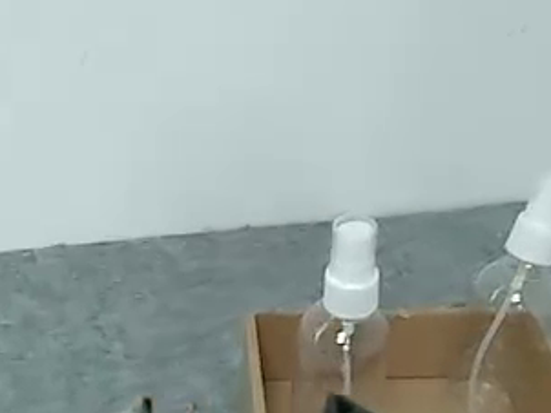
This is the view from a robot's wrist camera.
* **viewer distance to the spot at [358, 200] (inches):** 26
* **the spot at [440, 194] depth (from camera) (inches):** 27
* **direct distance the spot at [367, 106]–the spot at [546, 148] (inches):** 6
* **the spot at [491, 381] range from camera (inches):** 20
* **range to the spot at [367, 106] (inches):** 25
